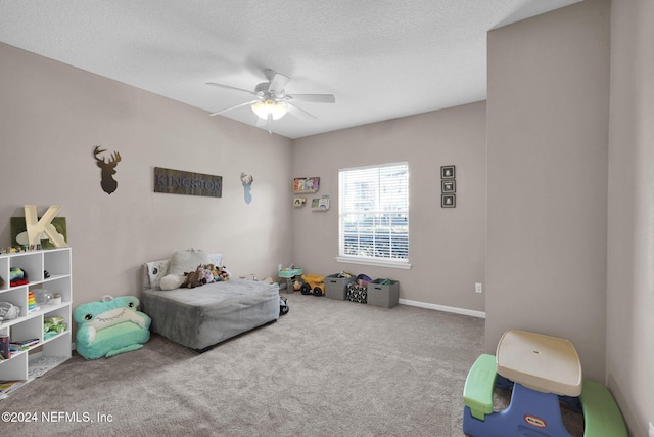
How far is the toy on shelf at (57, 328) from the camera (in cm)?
253.1
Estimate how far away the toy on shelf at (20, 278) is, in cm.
228.7
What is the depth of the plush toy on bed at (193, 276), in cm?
341.6
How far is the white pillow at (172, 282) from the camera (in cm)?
329.0
